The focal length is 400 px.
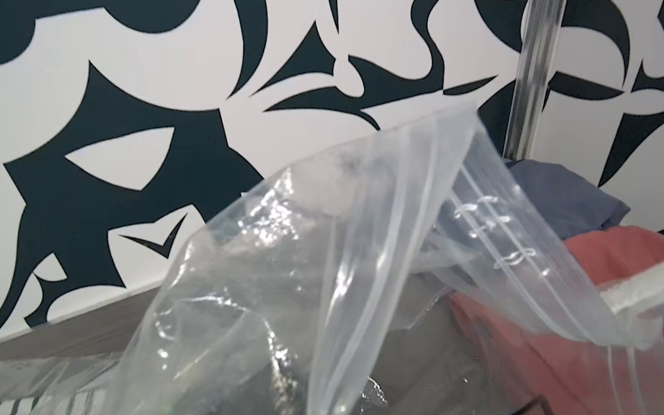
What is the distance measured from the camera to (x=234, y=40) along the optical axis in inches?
18.38

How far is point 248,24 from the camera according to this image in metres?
0.468

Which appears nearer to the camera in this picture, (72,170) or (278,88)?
(72,170)

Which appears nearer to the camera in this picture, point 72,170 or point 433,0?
point 72,170

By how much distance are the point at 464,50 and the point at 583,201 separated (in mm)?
266

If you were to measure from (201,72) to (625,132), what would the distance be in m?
0.591

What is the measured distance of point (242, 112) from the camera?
1.648ft

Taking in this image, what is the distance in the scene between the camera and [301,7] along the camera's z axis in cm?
48.9

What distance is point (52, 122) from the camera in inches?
16.16

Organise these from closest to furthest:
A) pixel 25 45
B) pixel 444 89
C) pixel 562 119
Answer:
1. pixel 25 45
2. pixel 444 89
3. pixel 562 119

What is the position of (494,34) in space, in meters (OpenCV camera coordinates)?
(0.248, -0.244, 0.649)

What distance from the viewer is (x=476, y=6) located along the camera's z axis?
61.1 centimetres

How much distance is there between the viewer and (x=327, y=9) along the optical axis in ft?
1.662

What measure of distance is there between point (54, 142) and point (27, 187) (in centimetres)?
5.5

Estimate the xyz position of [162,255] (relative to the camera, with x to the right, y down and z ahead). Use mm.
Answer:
(-225, 60, 520)

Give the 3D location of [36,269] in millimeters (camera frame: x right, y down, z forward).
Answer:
(-350, 70, 456)

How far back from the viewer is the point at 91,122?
427mm

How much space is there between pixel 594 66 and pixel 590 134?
0.094 metres

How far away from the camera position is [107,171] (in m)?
0.453

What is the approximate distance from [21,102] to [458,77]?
569mm

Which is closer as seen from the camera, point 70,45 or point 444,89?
point 70,45

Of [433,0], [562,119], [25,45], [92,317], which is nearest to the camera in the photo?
[25,45]

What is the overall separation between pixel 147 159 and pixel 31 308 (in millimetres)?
226
